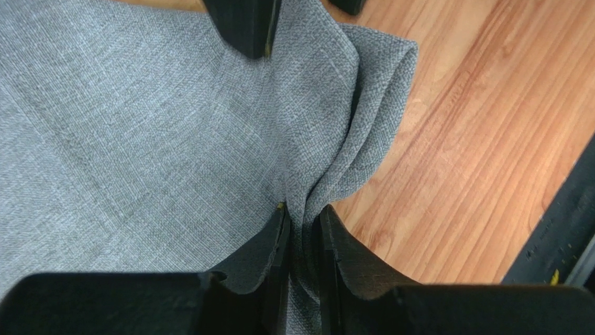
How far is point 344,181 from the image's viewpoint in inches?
5.29

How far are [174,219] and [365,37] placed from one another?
0.373 feet

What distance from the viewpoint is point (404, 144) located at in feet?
0.51

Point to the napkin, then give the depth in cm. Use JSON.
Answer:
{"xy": [125, 120], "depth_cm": 15.9}

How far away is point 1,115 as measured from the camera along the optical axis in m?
0.16

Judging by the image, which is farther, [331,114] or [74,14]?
[74,14]

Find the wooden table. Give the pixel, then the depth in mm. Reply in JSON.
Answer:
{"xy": [472, 120], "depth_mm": 153}

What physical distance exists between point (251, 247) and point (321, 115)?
2.32 inches

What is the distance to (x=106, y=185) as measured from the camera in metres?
0.16

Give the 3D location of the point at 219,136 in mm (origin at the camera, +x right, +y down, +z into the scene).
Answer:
(-36, -14, 159)

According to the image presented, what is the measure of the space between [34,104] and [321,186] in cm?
13.7

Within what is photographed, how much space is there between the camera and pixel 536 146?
151mm

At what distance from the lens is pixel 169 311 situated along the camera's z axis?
0.104ft

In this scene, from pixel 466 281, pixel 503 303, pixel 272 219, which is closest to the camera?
pixel 503 303

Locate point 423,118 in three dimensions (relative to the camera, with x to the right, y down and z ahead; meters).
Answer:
(0.058, -0.022, 0.154)

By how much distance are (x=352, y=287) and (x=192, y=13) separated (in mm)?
146

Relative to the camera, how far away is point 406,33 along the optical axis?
15.6 centimetres

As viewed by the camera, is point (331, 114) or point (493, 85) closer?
point (331, 114)

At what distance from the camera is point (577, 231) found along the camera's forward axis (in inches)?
6.55
